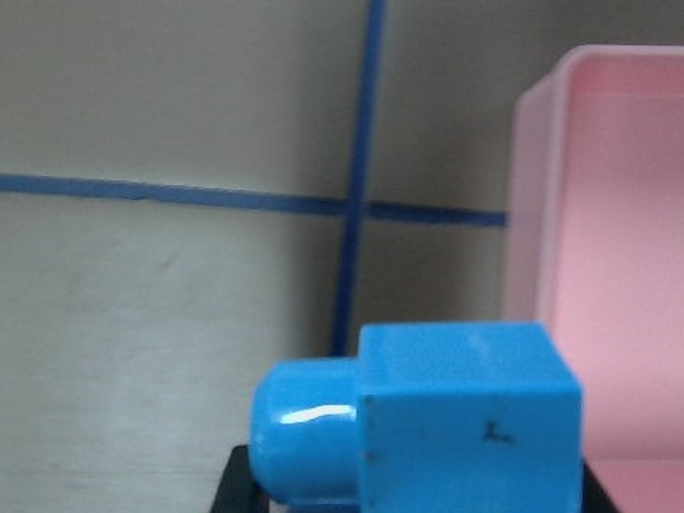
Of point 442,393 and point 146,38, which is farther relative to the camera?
point 146,38

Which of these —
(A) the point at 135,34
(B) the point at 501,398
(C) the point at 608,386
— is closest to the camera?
(B) the point at 501,398

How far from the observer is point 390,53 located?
0.402 m

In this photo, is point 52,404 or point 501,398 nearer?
point 501,398

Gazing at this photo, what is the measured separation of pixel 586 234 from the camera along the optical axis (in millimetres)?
415

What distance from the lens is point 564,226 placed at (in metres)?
0.414

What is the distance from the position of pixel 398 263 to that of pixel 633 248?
0.461ft

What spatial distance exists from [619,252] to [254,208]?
21.9 centimetres

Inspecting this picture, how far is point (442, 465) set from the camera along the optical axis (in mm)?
120

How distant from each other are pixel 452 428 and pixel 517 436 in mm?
11

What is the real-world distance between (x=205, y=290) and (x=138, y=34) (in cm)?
15.3

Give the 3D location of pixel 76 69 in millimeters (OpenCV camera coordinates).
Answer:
(-152, -107, 402)

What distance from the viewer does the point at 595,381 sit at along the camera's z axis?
16.81 inches

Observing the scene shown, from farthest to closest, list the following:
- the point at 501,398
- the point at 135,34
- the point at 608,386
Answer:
the point at 608,386
the point at 135,34
the point at 501,398

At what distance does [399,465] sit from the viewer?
0.393 ft

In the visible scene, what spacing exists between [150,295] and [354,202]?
13.2 cm

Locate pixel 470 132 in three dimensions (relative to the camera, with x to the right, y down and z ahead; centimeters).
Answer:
(7.6, -7.3, 40.9)

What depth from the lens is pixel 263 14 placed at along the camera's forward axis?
15.69 inches

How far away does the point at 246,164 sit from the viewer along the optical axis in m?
0.410

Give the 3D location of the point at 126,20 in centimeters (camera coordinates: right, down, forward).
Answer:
(-12.3, -13.5, 39.8)

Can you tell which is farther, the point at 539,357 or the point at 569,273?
the point at 569,273

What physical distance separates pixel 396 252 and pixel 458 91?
101mm

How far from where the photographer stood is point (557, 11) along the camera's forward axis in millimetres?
400
